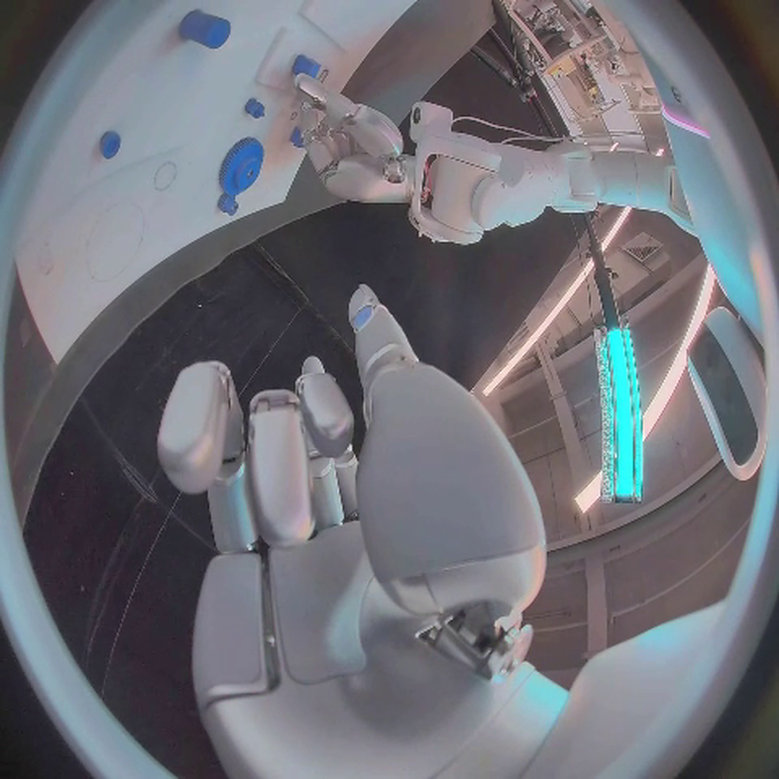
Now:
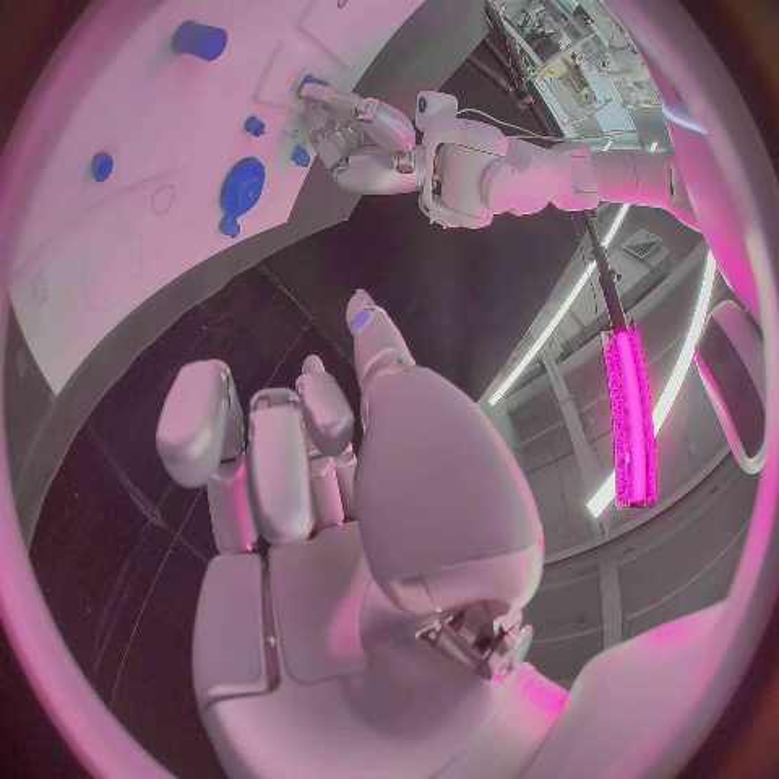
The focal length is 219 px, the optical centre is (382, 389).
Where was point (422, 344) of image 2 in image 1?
[418, 332]
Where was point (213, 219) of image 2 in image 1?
[212, 196]
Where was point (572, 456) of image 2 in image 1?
[562, 451]
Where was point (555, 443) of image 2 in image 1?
[547, 438]
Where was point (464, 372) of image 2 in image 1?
[459, 361]
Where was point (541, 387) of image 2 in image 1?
[535, 380]
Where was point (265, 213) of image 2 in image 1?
[263, 192]
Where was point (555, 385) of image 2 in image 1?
[549, 380]
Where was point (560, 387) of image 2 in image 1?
[554, 382]
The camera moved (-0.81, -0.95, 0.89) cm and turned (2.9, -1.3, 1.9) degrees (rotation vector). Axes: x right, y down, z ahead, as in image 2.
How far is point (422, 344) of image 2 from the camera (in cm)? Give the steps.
Same point in image 1: (418, 332)
Lens distortion: too large to triangulate
Depth by eye ≈ 117.2 cm
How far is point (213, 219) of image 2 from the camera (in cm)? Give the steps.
Same point in image 1: (212, 196)
Lens distortion: too large to triangulate
Depth by eye ≈ 17.5 cm
